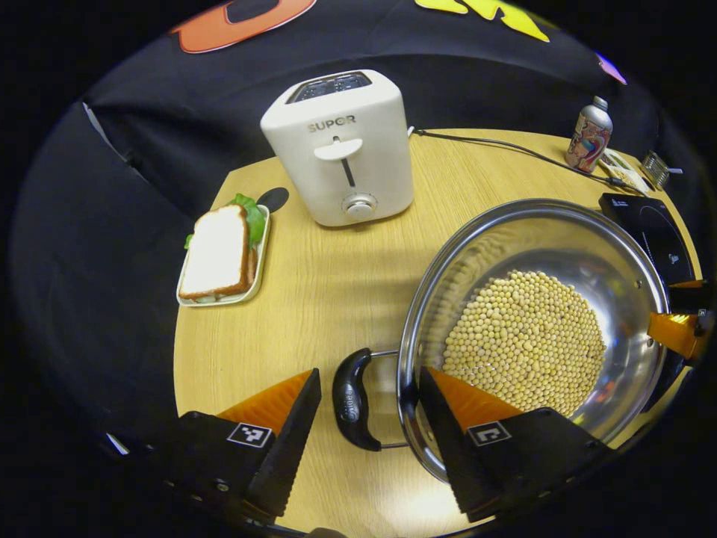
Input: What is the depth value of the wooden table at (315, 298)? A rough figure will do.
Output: The depth is 0.24 m.
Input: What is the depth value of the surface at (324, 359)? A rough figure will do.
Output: The depth is 0.21 m.
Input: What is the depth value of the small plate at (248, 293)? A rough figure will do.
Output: The depth is 0.24 m.
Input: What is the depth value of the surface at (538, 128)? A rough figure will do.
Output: The depth is 0.33 m.
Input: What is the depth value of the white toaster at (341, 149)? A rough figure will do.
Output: The depth is 0.16 m.
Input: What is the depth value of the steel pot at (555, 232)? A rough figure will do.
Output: The depth is 0.16 m.
